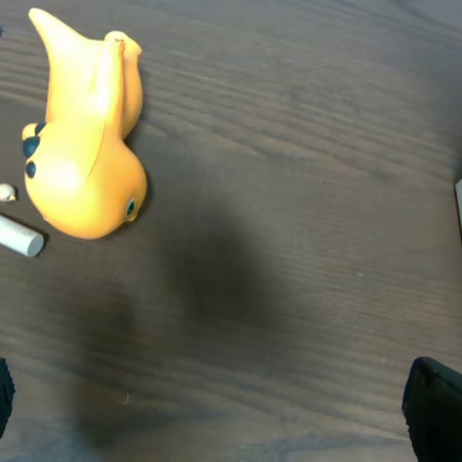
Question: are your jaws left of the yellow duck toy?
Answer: No.

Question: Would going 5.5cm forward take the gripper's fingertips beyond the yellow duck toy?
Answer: No.

